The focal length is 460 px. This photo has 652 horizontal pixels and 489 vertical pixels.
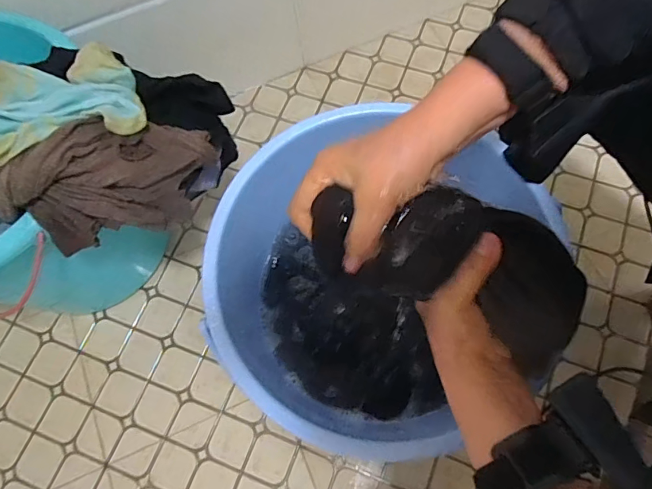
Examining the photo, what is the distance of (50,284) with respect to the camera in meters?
0.706

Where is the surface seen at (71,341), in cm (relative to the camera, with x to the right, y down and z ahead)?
(-45.2, 17.3, 82.8)

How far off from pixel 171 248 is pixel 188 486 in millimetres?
411

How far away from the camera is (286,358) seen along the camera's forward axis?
588 millimetres

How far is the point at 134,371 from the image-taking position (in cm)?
81.0

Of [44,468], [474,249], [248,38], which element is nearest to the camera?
[474,249]

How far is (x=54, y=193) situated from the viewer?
0.486 metres

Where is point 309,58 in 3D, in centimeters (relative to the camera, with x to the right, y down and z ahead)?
(-4.3, -48.6, 119.2)

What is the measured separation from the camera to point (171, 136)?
511 millimetres

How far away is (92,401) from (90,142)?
51.9 cm

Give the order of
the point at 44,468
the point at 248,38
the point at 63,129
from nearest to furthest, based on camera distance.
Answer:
the point at 63,129
the point at 44,468
the point at 248,38

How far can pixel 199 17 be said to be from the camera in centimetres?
100.6

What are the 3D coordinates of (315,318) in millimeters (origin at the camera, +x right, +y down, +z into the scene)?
(-13, 98, 607)

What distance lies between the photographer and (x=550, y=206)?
479 millimetres

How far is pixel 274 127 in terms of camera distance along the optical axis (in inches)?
37.67

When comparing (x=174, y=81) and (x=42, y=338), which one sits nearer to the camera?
(x=174, y=81)

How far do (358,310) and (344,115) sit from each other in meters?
0.251

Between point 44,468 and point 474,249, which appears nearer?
point 474,249

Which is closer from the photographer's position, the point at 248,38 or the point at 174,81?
the point at 174,81

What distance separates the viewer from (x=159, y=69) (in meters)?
1.010

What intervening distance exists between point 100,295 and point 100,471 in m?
0.286

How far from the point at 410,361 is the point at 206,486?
41.5cm

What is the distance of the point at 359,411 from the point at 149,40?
0.858 metres
